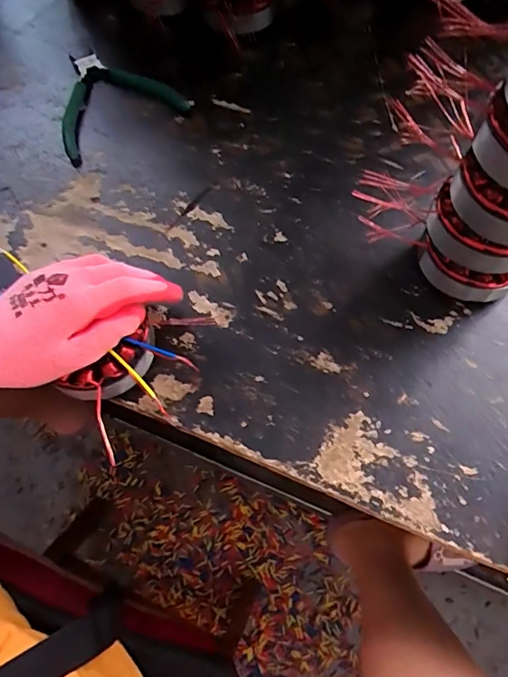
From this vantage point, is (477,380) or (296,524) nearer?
(477,380)

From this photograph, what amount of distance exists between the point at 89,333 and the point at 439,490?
0.277 meters

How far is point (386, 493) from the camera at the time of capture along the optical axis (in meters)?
0.340

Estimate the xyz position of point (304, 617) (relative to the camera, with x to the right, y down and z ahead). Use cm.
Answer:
(8.8, 48.2, 79.9)

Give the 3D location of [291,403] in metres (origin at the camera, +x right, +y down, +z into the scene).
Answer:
(0.030, 0.052, 0.367)

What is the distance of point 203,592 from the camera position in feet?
2.689

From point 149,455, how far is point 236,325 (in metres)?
0.606

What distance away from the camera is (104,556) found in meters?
0.850

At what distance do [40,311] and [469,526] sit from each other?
0.333 metres

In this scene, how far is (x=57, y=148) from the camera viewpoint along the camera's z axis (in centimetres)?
47.9

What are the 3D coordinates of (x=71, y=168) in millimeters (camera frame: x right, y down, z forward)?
(-187, -174, 474)

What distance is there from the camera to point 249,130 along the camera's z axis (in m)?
0.481

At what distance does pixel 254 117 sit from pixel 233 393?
29.8cm

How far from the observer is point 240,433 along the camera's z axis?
0.358 m

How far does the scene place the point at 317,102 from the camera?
0.494 meters

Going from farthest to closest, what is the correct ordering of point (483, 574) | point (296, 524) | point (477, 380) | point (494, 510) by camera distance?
point (296, 524) → point (483, 574) → point (477, 380) → point (494, 510)

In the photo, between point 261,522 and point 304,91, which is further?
point 261,522

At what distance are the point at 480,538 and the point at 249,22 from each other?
0.566 m

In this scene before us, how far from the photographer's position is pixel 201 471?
894 millimetres

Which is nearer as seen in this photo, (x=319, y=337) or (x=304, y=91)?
(x=319, y=337)

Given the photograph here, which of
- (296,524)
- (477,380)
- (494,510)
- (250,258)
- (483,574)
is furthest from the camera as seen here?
(296,524)

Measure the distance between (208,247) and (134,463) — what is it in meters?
0.617

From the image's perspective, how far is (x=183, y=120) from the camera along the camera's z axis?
0.490 meters
